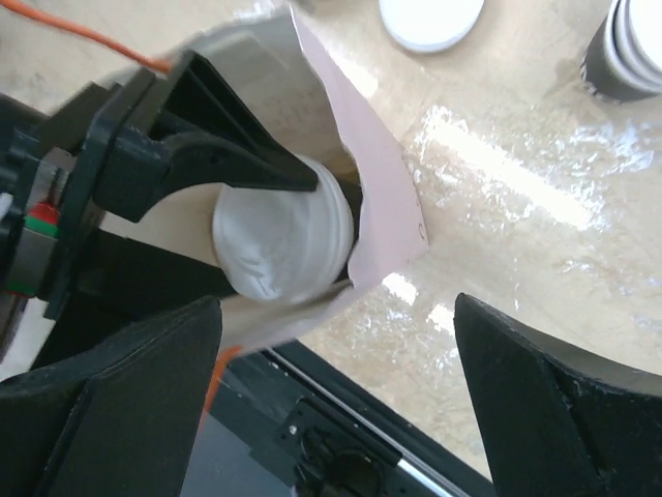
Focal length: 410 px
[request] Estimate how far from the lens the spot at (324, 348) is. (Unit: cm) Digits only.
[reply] 46.2
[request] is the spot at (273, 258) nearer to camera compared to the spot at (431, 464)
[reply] yep
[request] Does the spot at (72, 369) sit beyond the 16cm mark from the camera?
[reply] nope
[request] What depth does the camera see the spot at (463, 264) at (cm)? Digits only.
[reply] 40.6
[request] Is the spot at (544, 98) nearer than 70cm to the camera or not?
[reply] yep
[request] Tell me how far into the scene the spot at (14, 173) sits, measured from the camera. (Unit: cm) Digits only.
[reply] 10.7
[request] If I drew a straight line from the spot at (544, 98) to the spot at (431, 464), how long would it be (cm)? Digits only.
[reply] 39.2
